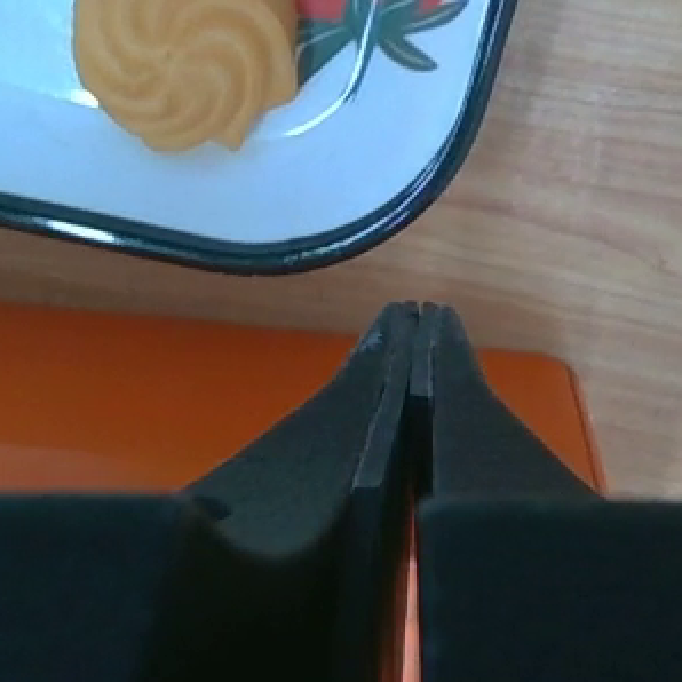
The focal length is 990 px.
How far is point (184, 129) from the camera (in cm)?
18.6
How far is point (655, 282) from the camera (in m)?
0.213
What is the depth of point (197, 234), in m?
0.198
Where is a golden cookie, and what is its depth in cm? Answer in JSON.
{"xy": [181, 8], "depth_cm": 17.6}
